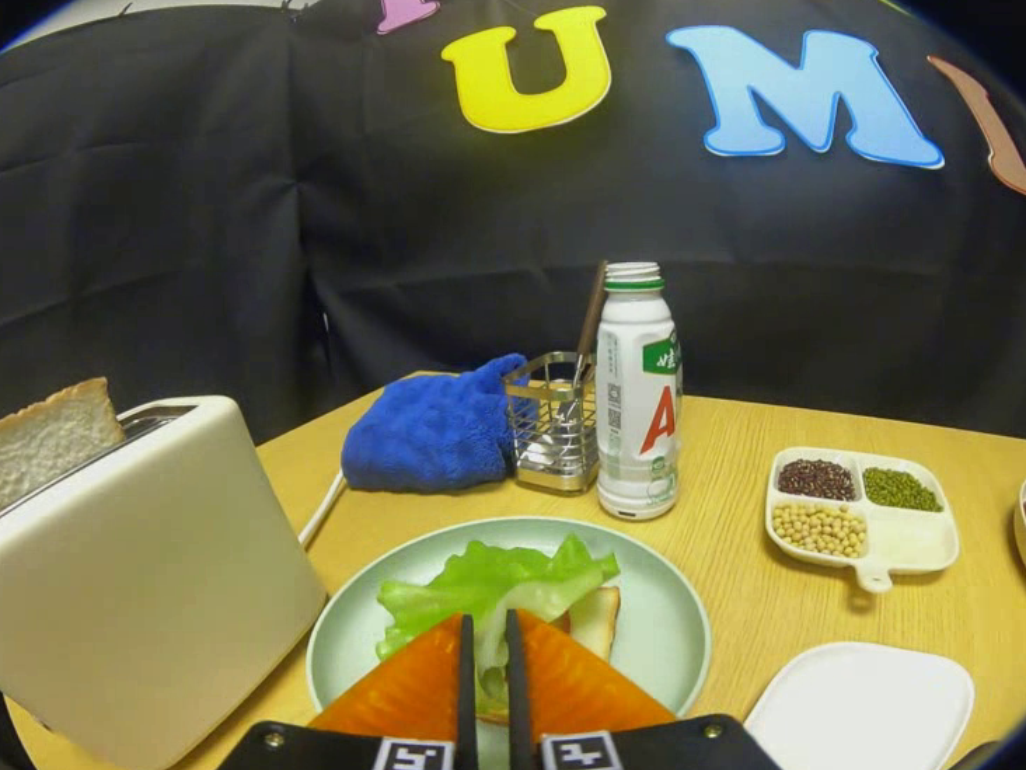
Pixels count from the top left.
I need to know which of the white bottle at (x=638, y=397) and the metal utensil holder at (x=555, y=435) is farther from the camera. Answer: the metal utensil holder
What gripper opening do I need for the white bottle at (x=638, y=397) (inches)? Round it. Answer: 2 in
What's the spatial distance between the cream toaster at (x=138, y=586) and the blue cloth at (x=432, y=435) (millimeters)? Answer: 305 mm
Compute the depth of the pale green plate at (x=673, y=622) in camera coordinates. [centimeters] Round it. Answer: 21 cm
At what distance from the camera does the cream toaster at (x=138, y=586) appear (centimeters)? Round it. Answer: 15 cm
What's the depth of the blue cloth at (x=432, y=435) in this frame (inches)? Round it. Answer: 17 in
